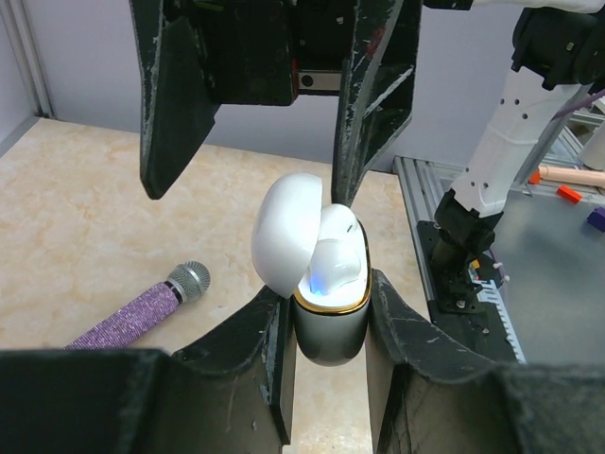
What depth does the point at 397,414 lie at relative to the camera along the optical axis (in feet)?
0.234

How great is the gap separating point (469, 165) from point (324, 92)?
399 mm

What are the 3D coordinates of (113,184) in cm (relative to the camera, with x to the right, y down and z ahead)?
(-31.2, -7.0, 69.8)

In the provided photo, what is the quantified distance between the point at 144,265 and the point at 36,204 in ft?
0.679

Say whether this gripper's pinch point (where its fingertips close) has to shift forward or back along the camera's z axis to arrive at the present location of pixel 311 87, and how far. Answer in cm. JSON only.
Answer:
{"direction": "forward", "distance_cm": 5.4}

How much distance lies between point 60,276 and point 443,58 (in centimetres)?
72.0

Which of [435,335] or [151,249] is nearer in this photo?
[435,335]

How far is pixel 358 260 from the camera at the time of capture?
0.374 feet

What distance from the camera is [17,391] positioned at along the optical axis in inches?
1.31

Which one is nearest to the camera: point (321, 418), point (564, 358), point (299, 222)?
point (299, 222)

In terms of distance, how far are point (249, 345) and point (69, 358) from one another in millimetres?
51

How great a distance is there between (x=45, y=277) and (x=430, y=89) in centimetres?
71.8

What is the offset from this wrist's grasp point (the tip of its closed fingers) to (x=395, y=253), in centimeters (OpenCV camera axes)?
(14.9, 2.5, 53.7)

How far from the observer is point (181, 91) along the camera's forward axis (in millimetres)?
174

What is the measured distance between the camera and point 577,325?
62.3cm

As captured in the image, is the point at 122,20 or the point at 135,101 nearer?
the point at 122,20

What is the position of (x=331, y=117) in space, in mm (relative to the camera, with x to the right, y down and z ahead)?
(59, -221, 824)

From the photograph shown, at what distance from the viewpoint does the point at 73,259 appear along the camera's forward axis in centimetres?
57.8

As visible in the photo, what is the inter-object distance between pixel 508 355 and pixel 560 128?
0.492 metres

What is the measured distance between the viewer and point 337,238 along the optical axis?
11.6 centimetres

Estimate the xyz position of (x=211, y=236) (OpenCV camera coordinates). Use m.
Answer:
(-0.141, 0.015, 0.648)

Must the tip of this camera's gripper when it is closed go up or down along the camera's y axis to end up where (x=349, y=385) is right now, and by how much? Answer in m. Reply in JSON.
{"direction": "down", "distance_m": 0.178}

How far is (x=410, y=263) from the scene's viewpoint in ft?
2.211

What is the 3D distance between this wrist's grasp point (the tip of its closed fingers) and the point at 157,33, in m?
0.113

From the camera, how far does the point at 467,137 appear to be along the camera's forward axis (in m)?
0.859

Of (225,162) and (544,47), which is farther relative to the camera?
(225,162)

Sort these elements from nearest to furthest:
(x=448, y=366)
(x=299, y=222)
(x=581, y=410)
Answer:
(x=581, y=410), (x=448, y=366), (x=299, y=222)
